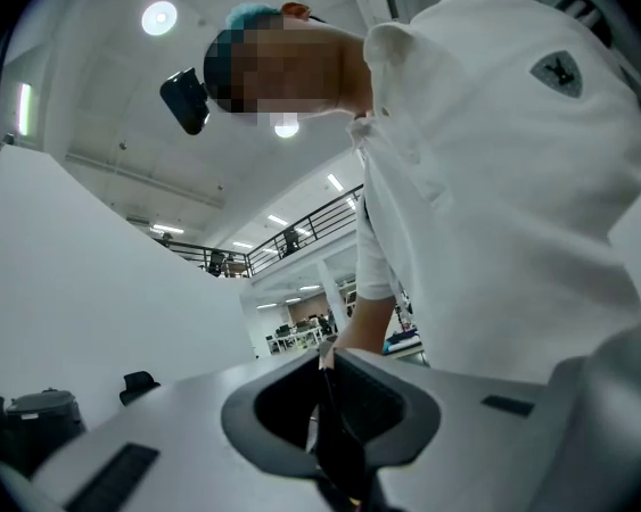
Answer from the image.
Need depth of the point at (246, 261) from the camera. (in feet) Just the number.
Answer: 17.6
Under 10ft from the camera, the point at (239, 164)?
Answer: no
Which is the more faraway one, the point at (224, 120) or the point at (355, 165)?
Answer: point at (355, 165)
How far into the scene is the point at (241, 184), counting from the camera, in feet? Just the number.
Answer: 17.2
